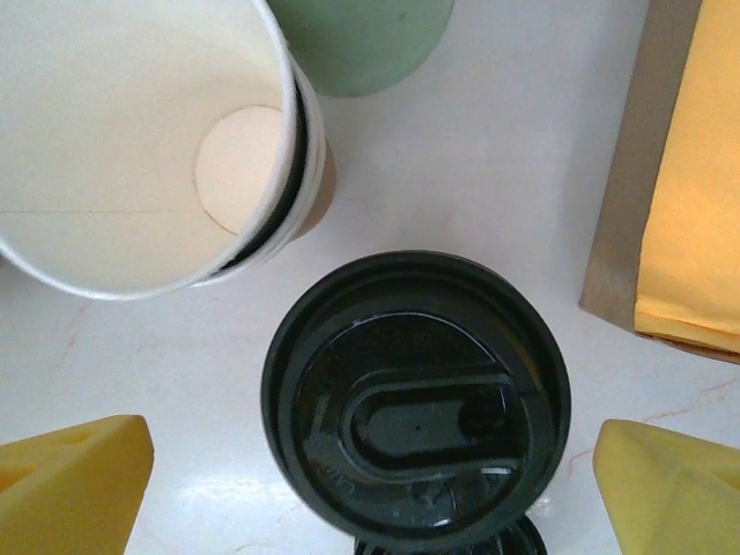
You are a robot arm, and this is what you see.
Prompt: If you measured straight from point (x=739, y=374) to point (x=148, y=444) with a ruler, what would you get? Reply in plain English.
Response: About 26.2 centimeters apart.

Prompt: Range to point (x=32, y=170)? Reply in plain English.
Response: That's 12.6 centimeters.

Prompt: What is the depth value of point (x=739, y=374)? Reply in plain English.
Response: Its depth is about 22.2 centimeters.

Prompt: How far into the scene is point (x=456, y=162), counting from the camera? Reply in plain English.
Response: Close to 22.7 centimeters.

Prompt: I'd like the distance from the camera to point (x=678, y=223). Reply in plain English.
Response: 17.4 centimeters.

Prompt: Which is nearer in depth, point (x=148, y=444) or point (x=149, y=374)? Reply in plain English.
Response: Pretty sure it's point (x=148, y=444).

